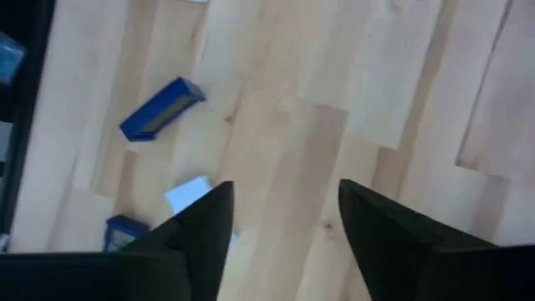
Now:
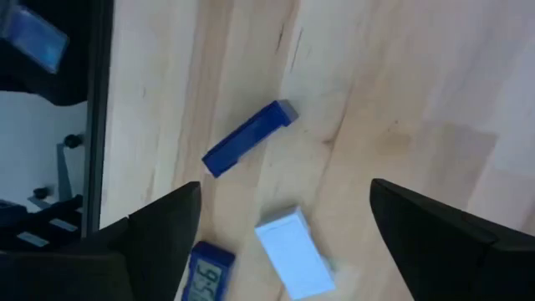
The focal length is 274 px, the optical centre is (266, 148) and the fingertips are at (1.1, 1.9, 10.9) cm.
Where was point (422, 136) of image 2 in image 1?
[297, 113]
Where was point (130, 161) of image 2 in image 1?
[57, 143]
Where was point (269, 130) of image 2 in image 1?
[179, 107]
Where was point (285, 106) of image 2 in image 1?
[192, 87]
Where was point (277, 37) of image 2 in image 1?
[190, 38]
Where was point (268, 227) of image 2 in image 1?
[177, 191]
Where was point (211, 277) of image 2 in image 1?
[124, 245]
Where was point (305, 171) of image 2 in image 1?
[211, 145]
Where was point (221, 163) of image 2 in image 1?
[135, 128]
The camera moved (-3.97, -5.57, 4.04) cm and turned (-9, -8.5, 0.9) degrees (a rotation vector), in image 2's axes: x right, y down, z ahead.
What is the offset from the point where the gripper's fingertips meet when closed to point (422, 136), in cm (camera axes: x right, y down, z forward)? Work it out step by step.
In image 1: (297, 113)
Lens distortion: small
Without the rotation = (297, 113) rotated by (9, 8.5, -0.9) degrees = (340, 65)
Parallax in x = 340 - 422 = -82 px
Pixels from centre = 340 - 266 = 74 px
Depth = (focal length * move right - pixels from centre * move ahead) / parallax = (274 * (-3.97) - 74 * 4.04) / (-82) = (-1087.78 - 298.96) / (-82) = -1386.74 / (-82) = 16.9 cm
Right of the camera = (x - centre x) * depth / focal length = (422 - 266) * 16.9 / 274 = 9.6 cm
Down from the camera = (y - centre y) * depth / focal length = (136 - 148) * 16.9 / 274 = -0.7 cm
Offset = (right, down, depth) - fingertips = (9.6, -0.7, 16.9) - (1.1, 1.9, 10.9) = (8.5, -2.6, 6.0) cm
Between the fingers? no
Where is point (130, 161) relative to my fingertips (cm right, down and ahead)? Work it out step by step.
In image 1: (57, 143)
Lens distortion: small
Without the rotation = (57, 143) rotated by (9, 8.5, -0.9) degrees = (113, 105)
Parallax in y = 105 - 161 = -56 px
Pixels from centre = 105 - 148 = -43 px
Depth = (focal length * move down - pixels from centre * move ahead) / parallax = (274 * (-5.57) - (-43) * 4.04) / (-56) = (-1526.18 - (-173.72)) / (-56) = -1352.46 / (-56) = 24.2 cm
Right of the camera = (x - centre x) * depth / focal length = (130 - 266) * 24.2 / 274 = -12.0 cm
Down from the camera = (y - centre y) * depth / focal length = (161 - 148) * 24.2 / 274 = 1.1 cm
Offset = (right, down, depth) - fingertips = (-12.0, 1.1, 24.2) - (1.1, 1.9, 10.9) = (-13.1, -0.8, 13.3) cm
Between the fingers? no
